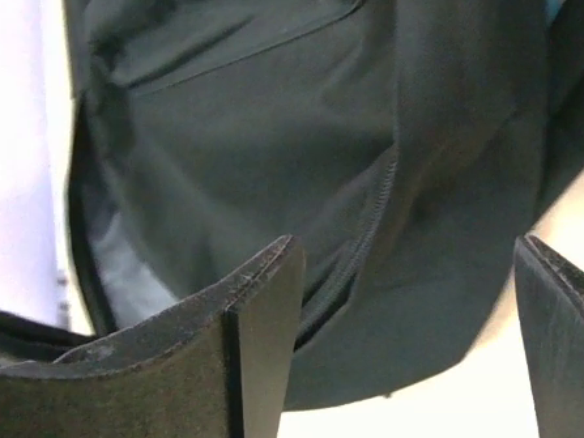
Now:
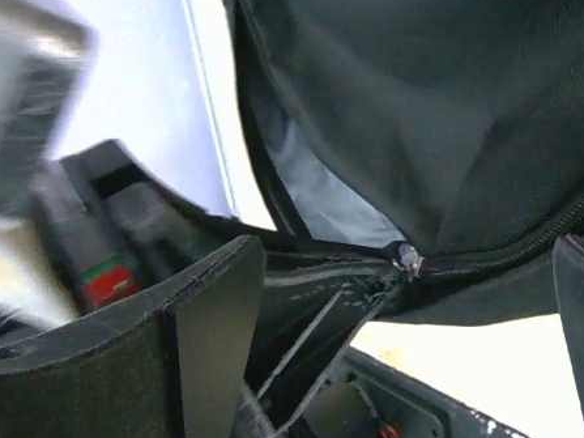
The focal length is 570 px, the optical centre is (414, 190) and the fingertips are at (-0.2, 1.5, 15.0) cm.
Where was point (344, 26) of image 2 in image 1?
[171, 144]
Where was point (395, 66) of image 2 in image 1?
[208, 186]
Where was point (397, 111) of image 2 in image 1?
[207, 220]
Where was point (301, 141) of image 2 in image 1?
[121, 232]
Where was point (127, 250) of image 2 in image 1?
out of view
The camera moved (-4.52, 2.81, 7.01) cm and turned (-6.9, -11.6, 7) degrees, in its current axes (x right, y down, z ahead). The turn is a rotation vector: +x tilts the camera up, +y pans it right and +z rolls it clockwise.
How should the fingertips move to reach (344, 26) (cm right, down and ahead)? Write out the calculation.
Match in image 1: (171, 144)
Lens distortion: small
Without the rotation = (171, 144) rotated by (6.9, 11.6, -7) degrees = (288, 101)
Disparity in y = 101 - 26 = 75 px
Pixels from centre = 101 - 190 = -89 px
Depth = (focal length · move down - pixels from centre · move ahead) / disparity = (570 · 2.81 - (-89) · 7.01) / 75 = (1601.7 - (-623.89)) / 75 = 2225.59 / 75 = 29.7 cm
Right of the camera = (x - centre x) · depth / focal length = (344 - 414) · 29.7 / 570 = -3.6 cm
Down from the camera = (y - centre y) · depth / focal length = (26 - 190) · 29.7 / 570 = -8.5 cm
From the fingertips = (right, down, depth) - fingertips = (-3.6, -8.5, 29.7) - (-0.2, 1.5, 15.0) = (-3.4, -10.0, 14.7) cm
Would the fingertips close on that exact spot? no
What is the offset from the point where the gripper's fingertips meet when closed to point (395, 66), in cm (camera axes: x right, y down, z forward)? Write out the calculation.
Match in image 1: (208, 186)
Lens distortion: small
Without the rotation = (208, 186) rotated by (6.9, 11.6, -7) degrees = (327, 136)
Disparity in y = 136 - 66 = 70 px
Pixels from centre = 136 - 190 = -54 px
Depth = (focal length · move down - pixels from centre · move ahead) / disparity = (570 · 2.81 - (-54) · 7.01) / 70 = (1601.7 - (-378.54)) / 70 = 1980.24 / 70 = 28.3 cm
Right of the camera = (x - centre x) · depth / focal length = (395 - 414) · 28.3 / 570 = -0.9 cm
Down from the camera = (y - centre y) · depth / focal length = (66 - 190) · 28.3 / 570 = -6.2 cm
From the fingertips = (right, down, depth) - fingertips = (-0.9, -6.2, 28.3) - (-0.2, 1.5, 15.0) = (-0.7, -7.7, 13.3) cm
Would the fingertips close on that exact spot? no
